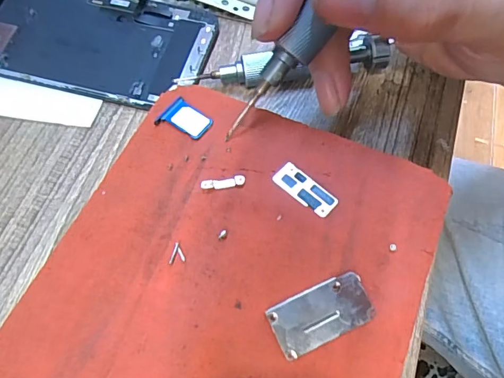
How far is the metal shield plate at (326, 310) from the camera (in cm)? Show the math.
Edges: (275, 337), (366, 292)
Actual size: about 3.1 cm
Size in pixels = sqrt((366 - 275)^2 + (337 - 292)^2) = 102 px
Focal length: about 430 px
Distance from the camera = focal length * actual size / size in pixels = 430 * 3.1 / 102 = 13.1 cm
